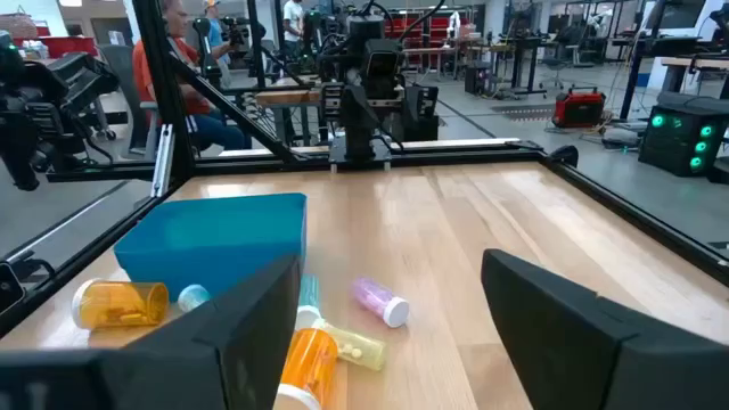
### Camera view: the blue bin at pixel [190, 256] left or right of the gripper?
Left.

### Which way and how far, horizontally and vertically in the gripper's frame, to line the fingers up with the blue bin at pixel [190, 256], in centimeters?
Left 17.8cm / down 11.5cm.

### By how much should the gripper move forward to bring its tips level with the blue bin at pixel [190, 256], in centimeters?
About 21.9cm.

